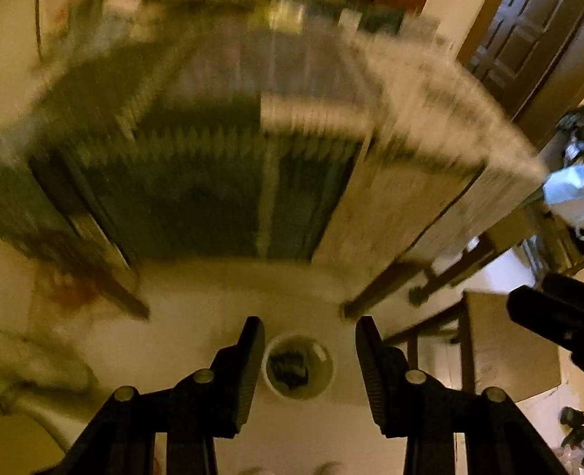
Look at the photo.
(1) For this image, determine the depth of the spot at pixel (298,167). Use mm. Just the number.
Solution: 213
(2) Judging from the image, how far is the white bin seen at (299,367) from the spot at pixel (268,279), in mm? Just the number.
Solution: 291
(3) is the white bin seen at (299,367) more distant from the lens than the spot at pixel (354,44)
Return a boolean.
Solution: true
